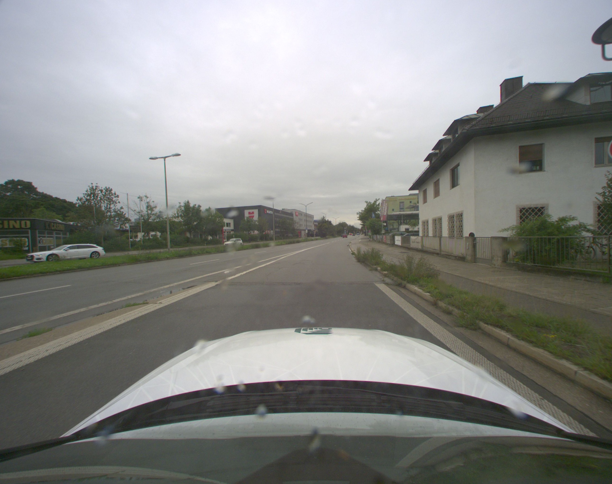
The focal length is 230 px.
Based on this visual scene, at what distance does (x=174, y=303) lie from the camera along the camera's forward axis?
547 centimetres

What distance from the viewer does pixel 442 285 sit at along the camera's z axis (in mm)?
5742

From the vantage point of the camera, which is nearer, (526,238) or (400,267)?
(400,267)

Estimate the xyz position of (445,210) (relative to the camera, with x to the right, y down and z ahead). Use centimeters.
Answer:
(1012, -223, 1717)

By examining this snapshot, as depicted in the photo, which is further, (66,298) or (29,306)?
(66,298)

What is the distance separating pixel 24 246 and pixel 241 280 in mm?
32049

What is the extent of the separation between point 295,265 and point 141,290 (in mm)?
7067

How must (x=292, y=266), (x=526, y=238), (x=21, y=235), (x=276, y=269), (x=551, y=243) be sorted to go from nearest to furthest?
(x=551, y=243), (x=526, y=238), (x=276, y=269), (x=292, y=266), (x=21, y=235)

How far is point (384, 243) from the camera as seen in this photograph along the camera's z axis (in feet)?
105

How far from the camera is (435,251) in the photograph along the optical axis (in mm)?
14397

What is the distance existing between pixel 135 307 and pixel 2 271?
9994 mm

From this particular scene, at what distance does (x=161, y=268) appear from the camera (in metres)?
12.5

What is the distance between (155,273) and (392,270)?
34.6ft

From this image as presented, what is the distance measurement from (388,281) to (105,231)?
3650cm

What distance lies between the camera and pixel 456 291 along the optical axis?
219 inches

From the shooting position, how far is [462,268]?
30.2ft

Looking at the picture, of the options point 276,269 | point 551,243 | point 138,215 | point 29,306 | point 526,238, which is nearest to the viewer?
point 29,306

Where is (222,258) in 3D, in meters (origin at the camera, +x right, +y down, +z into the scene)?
(-6.72, 1.34, 17.45)

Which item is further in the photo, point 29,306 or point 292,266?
point 292,266

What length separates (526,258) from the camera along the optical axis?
324 inches

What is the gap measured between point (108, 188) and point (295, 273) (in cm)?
3494

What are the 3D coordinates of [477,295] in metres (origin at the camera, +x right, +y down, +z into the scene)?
(3.65, 1.18, 4.99)

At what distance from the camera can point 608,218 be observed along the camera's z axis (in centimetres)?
669
